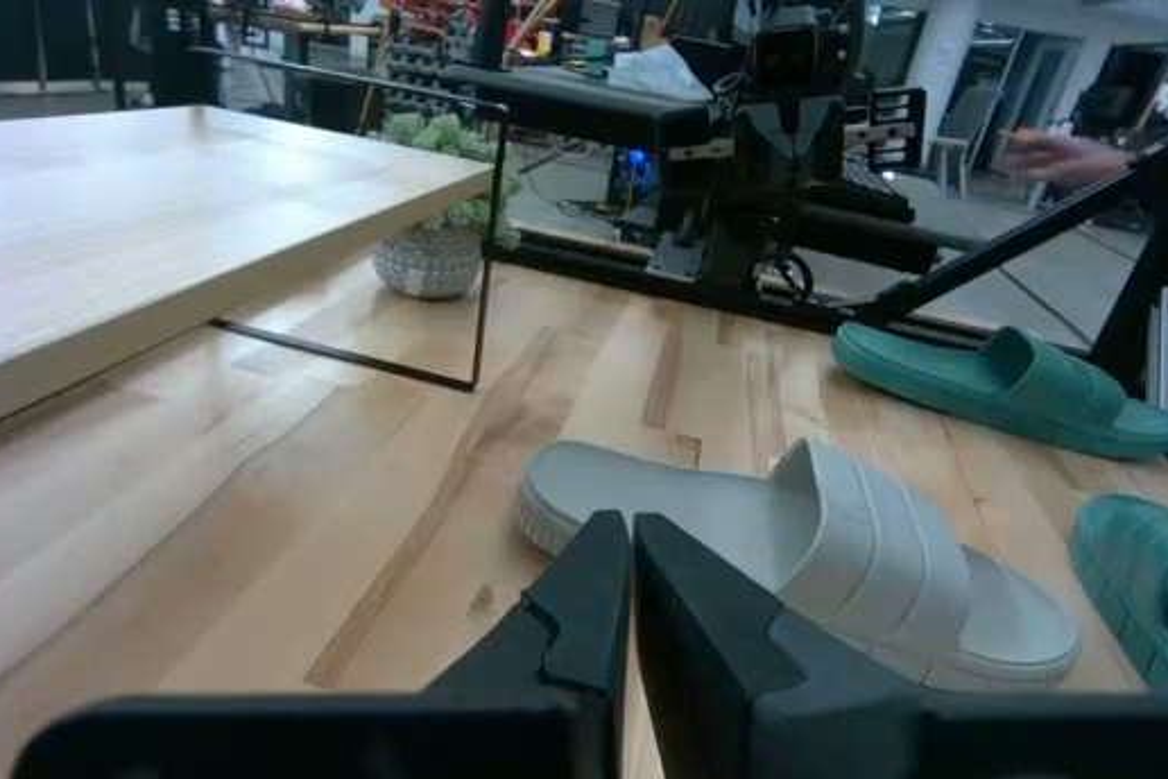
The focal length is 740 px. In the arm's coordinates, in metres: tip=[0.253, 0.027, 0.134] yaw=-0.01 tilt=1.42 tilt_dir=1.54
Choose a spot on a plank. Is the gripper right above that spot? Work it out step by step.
Plank: pixel (50, 238)
Where the gripper would land: below the picture
Error right in the picture ≈ -0.192 m
Error up in the picture ≈ 0.167 m
Picture right, in the arm's axes = (cos(yaw), sin(yaw)) = (cos(-0.01), sin(-0.01)) = (1.000, -0.010)
Picture up, in the arm's axes = (-sin(yaw), cos(yaw)) = (0.010, 1.000)
Move = error right · picture right + error up · picture up = -0.192 · (1.000, -0.010) + 0.167 · (0.010, 1.000) = (-0.190, 0.169) m
Goal = tip + move = (0.253, 0.027) + (-0.190, 0.169) = (0.063, 0.196) m
Length of the move = √((-0.190)² + 0.169²) = 0.254 m
Lined up (within 0.02 m)? 0.254 ≥ 0.02, so no
